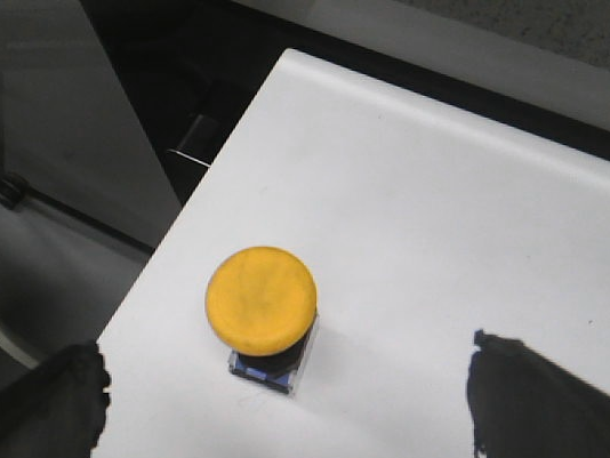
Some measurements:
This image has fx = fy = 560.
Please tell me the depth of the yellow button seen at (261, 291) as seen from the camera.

187 mm from the camera.

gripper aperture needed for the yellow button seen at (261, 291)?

roughly 37 mm

